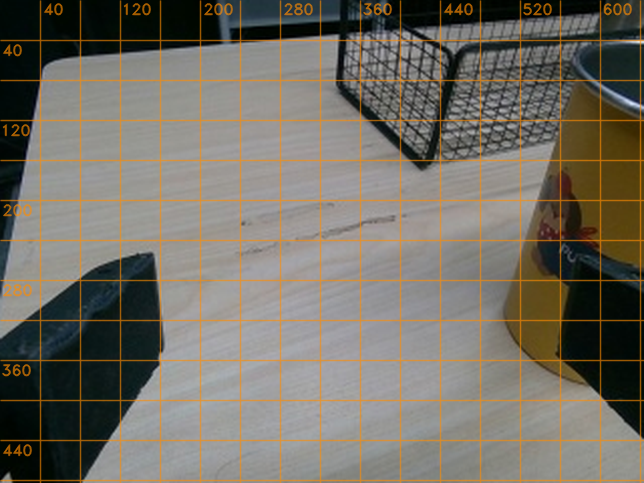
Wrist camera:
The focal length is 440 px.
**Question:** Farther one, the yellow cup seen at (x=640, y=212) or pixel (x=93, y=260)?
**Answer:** Pixel (x=93, y=260)

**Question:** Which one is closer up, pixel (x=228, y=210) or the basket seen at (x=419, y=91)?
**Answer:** Pixel (x=228, y=210)

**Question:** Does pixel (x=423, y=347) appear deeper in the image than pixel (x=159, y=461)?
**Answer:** Yes

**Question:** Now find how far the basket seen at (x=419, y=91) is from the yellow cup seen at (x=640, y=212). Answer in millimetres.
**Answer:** Approx. 308 millimetres

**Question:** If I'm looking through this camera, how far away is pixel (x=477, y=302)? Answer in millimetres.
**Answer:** Approx. 211 millimetres

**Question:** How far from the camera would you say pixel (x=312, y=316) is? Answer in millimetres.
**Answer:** Approx. 202 millimetres

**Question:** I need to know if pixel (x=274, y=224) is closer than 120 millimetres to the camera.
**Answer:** No

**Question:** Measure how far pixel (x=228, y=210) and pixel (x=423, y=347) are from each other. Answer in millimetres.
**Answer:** Approx. 138 millimetres

